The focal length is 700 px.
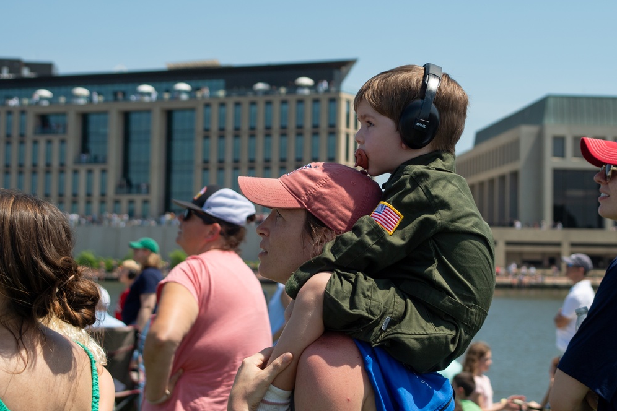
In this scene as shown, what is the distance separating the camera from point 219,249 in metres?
3.93

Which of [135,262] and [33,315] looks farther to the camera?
[135,262]

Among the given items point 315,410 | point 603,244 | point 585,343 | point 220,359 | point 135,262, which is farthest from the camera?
point 603,244

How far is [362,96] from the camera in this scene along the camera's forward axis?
213 centimetres

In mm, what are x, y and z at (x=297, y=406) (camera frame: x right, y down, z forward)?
(-29, 544, 1882)

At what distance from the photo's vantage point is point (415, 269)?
191 cm

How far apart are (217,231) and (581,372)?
2123 millimetres

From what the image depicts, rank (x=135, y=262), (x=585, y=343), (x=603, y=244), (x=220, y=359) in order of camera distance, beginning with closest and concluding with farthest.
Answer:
(x=585, y=343) < (x=220, y=359) < (x=135, y=262) < (x=603, y=244)

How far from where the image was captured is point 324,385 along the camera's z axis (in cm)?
185

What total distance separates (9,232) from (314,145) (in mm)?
76363

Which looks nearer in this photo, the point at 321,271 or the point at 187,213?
the point at 321,271

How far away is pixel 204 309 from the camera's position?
3416 mm

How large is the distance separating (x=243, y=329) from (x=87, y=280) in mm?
1486

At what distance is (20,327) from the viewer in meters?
2.02

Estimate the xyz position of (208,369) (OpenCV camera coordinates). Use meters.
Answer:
(-0.49, 0.80, 3.40)

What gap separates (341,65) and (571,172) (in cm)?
2873

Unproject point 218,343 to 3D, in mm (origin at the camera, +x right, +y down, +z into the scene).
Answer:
(-439, 679, 3416)

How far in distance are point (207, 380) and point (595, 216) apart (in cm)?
8296

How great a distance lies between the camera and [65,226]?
6.85 ft

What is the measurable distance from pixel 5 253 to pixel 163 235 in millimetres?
74003

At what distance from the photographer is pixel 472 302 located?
195 cm

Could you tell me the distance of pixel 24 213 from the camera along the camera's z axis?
1993 millimetres

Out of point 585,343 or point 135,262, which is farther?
point 135,262
